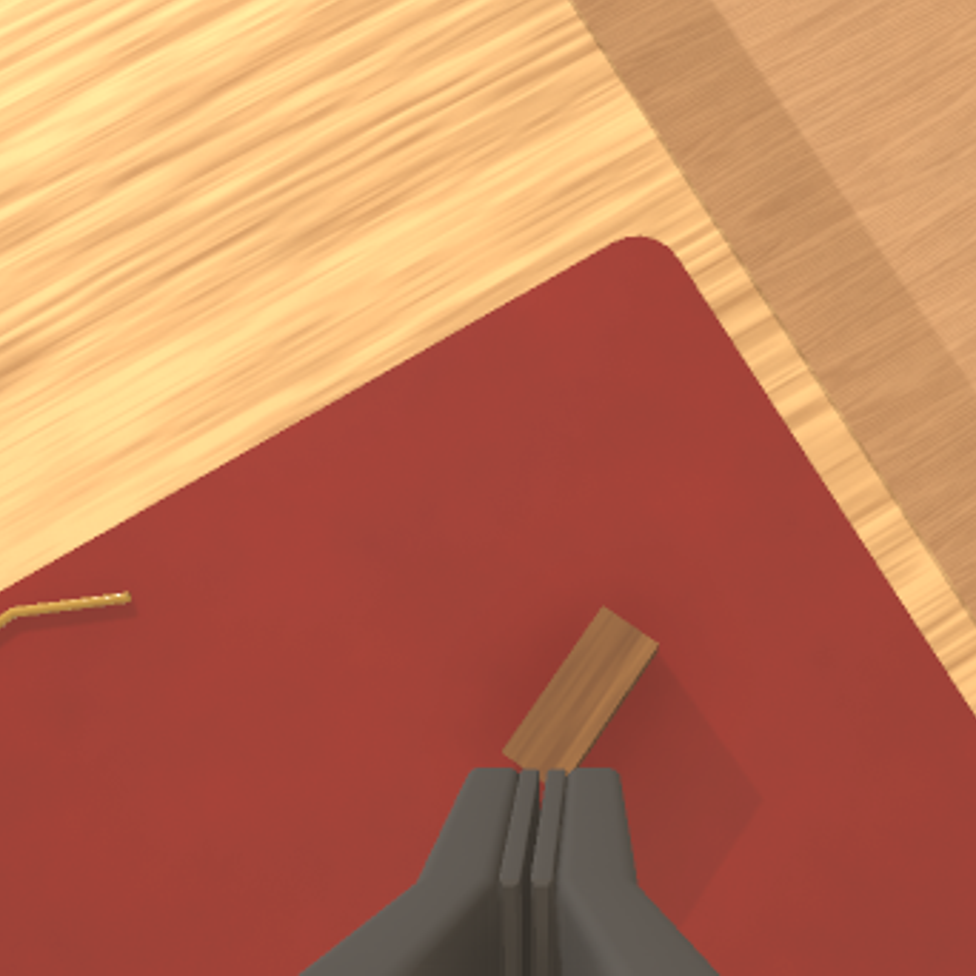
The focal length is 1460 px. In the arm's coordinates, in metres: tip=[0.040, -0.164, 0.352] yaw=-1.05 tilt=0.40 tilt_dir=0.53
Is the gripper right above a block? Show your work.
Block: pixel (583, 697)
Spot straight below the gripper: (603, 821)
Offset right in the image: about -0.006 m
Offset up in the image: about 0.036 m
Image right, in the arm's axes = (cos(yaw), sin(yaw)) = (cos(-1.05), sin(-1.05)) = (0.498, -0.867)
Image up, in the arm's axes = (-sin(yaw), cos(yaw)) = (0.867, 0.498)
Move = offset right * image right + offset up * image up = -0.006 * (0.498, -0.867) + 0.036 * (0.867, 0.498) = (0.028, 0.023) m
New position = tip + move = (0.040, -0.164) + (0.028, 0.023) = (0.068, -0.141) m
Length of the move = sqrt(0.028^2 + 0.023^2) = 0.036 m
Lined up (within 0.02 m)? 0.036 >= 0.02, so no
